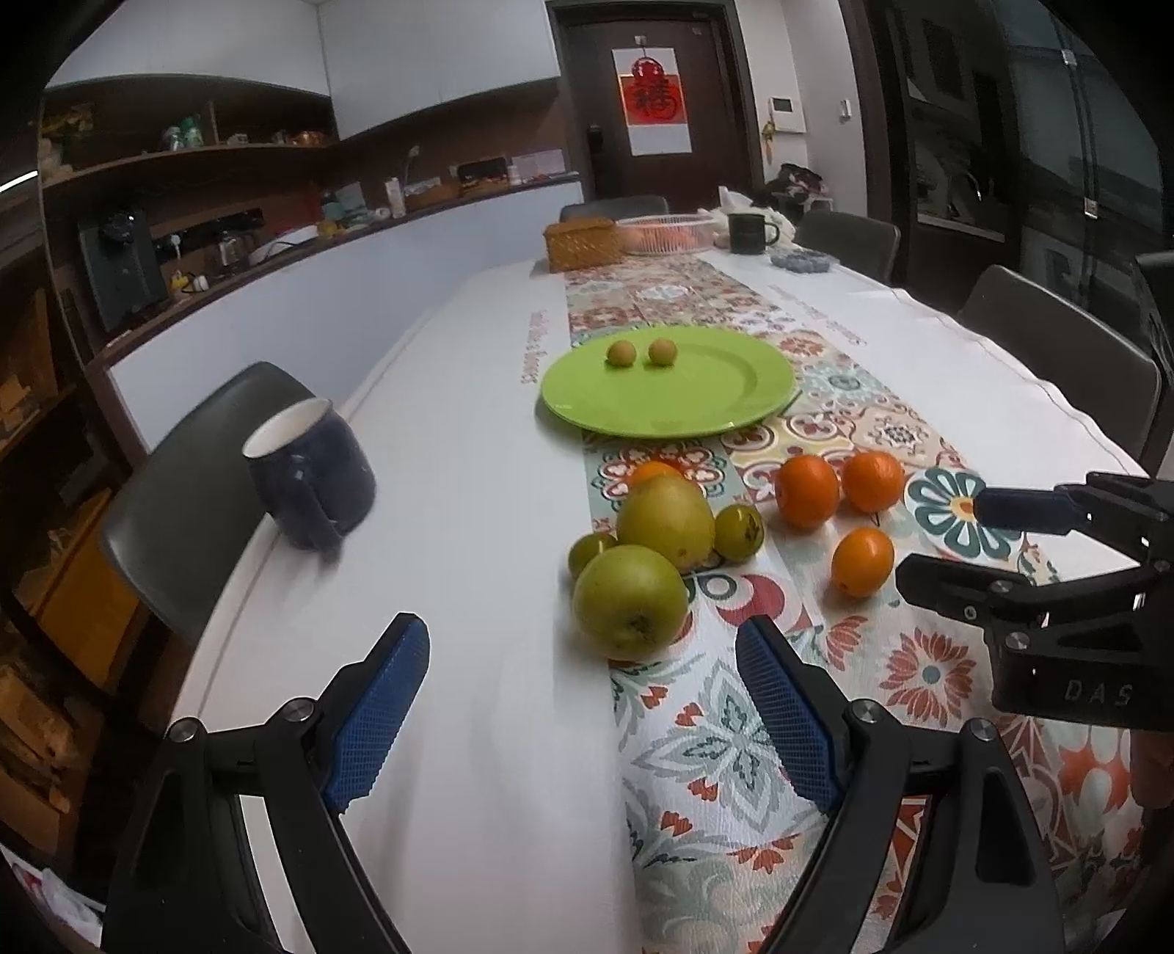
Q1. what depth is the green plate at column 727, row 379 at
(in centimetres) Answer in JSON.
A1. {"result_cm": 37.8}

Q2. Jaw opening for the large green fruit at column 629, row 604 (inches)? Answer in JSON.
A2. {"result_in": 1.8}

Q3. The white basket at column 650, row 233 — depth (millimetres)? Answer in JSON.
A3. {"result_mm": 888}

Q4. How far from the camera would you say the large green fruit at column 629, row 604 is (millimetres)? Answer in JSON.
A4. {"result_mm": 172}

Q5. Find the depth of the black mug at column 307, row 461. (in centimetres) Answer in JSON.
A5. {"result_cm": 26.0}

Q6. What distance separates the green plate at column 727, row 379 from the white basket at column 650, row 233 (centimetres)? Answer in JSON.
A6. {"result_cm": 70.9}

